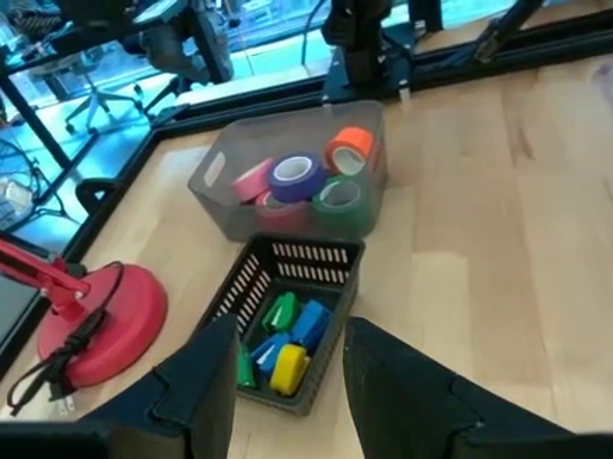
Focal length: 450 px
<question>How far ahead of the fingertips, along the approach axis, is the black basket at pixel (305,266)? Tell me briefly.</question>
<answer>About 30.2 cm along the axis.</answer>
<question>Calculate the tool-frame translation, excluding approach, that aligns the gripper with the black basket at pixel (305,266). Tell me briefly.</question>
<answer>Shift 4.5 cm right and 10.0 cm down.</answer>
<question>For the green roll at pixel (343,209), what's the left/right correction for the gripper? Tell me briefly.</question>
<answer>My estimate is 8.6 cm right.</answer>
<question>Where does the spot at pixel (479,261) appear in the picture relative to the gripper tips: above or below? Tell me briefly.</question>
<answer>The spot at pixel (479,261) appears above the gripper tips in the picture.</answer>
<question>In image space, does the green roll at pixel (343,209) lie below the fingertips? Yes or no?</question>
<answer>No.</answer>
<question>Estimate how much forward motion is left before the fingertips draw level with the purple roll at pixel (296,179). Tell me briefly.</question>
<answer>Looks like 38.2 cm.</answer>
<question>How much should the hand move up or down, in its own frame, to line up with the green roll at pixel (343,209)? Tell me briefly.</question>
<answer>Move 5.5 cm down.</answer>
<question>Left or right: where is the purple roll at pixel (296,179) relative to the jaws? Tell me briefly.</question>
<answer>The answer is right.</answer>
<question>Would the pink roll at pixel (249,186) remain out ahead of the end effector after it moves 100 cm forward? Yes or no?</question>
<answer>No</answer>
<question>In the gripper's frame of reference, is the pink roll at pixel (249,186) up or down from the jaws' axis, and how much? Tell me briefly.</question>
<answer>You'd move 4.9 cm down.</answer>
